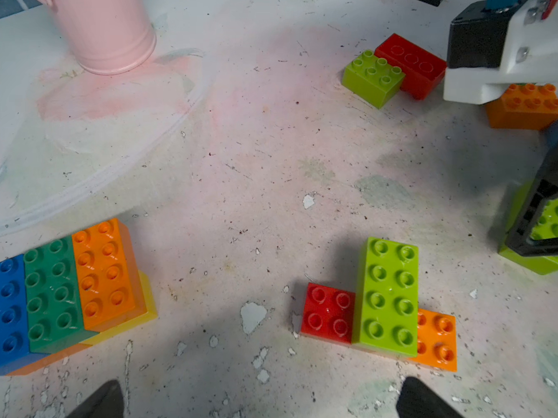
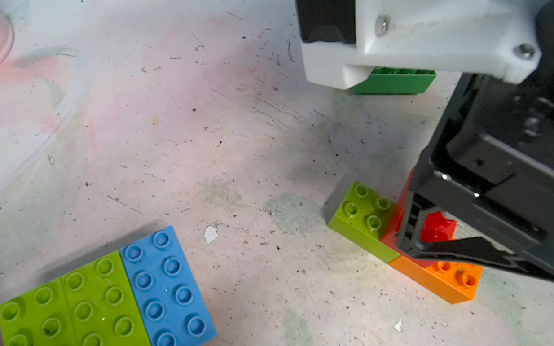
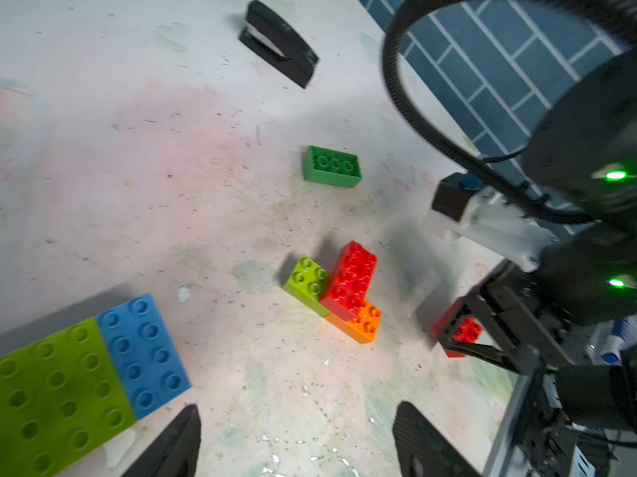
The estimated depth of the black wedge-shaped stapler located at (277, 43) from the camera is 33.0 centimeters.
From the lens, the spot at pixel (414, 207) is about 37.6 centimeters away.
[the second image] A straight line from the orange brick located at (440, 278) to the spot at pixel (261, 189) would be 12.9 centimeters long.
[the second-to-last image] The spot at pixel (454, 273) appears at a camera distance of 19.8 centimeters.
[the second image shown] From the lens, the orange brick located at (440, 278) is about 19.5 centimeters away.
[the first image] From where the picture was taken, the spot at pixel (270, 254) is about 22.0 centimeters away.
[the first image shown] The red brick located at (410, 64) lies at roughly 28.1 centimeters from the camera.
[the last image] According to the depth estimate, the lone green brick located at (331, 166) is 30.7 centimeters from the camera.
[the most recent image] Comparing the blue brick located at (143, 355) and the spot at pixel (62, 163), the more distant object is the spot at pixel (62, 163).
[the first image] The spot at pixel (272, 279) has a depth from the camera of 21.2 centimeters.
